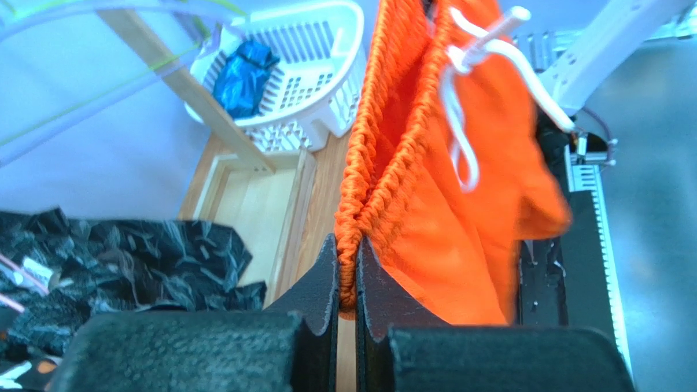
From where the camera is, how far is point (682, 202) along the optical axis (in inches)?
21.78

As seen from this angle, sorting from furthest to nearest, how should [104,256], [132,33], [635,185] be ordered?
[635,185]
[132,33]
[104,256]

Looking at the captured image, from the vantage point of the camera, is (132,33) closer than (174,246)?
Yes

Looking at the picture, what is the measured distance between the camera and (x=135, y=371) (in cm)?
3.1

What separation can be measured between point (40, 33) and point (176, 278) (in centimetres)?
48.0

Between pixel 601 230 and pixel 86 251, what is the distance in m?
0.733

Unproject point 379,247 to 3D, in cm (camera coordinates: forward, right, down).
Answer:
(14.7, 1.2, 2.0)

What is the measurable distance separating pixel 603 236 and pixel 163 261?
0.762 m

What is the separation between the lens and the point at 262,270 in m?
0.729

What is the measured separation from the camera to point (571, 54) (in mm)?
495

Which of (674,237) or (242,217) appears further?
(242,217)

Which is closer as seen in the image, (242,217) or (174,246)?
(174,246)

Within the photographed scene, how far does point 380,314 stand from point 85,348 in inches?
2.11

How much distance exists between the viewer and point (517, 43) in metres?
0.819

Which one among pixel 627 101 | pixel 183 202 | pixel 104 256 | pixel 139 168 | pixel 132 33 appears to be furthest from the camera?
pixel 183 202

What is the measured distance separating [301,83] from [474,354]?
985 millimetres

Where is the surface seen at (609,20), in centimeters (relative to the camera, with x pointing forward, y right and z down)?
(44.4, 31.4, -21.1)

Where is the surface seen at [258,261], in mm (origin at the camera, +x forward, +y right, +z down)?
(741, -177, 128)

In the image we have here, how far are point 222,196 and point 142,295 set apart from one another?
15.74 inches

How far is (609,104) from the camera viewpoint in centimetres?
66.6

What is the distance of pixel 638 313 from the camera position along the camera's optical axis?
0.505 m

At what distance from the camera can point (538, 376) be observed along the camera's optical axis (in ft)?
0.101

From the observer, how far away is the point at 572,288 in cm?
54.6
